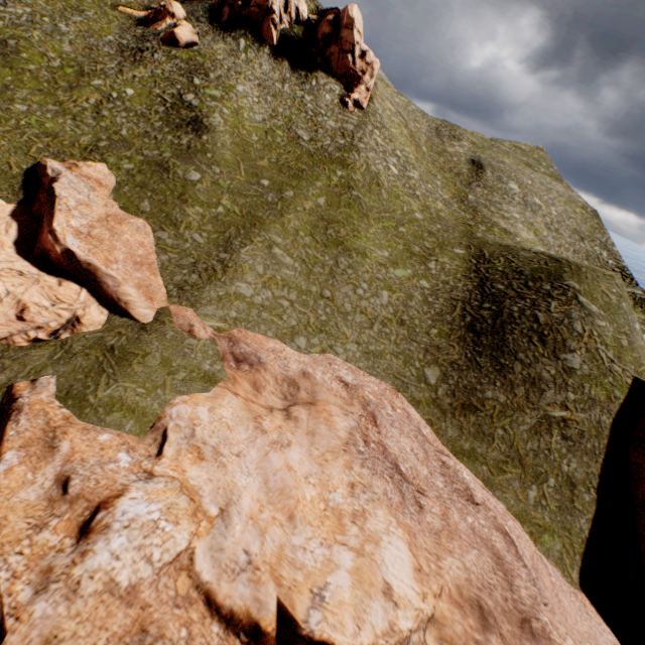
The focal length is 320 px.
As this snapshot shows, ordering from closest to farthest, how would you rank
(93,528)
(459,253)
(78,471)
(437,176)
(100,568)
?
(100,568)
(93,528)
(78,471)
(459,253)
(437,176)

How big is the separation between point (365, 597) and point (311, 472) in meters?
5.44

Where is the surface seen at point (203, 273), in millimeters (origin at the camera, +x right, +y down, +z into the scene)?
(-8749, -3581, 23625)

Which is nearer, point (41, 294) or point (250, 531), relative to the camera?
point (250, 531)

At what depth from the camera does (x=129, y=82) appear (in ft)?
114

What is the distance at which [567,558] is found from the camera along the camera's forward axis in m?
20.1

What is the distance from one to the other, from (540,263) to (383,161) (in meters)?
22.1

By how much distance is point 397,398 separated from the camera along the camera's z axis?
874 inches

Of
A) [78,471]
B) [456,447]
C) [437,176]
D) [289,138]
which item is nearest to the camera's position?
[78,471]

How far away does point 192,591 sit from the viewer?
12219mm

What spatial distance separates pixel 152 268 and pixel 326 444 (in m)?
16.9

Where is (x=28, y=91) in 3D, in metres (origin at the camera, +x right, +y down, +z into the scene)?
(-27.76, -21.85, 30.47)

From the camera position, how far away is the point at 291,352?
21984 millimetres

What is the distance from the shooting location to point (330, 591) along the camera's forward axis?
13102 millimetres

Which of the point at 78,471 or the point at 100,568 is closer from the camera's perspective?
the point at 100,568

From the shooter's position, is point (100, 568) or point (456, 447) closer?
point (100, 568)

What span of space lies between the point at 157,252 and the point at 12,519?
17467mm

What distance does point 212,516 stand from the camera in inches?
551

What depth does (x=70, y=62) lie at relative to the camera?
34312 mm

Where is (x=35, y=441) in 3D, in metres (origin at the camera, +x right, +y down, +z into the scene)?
(-12.90, 5.37, 14.51)

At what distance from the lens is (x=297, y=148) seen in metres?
36.4

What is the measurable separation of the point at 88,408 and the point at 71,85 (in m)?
35.2

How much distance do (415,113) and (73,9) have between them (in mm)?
52966
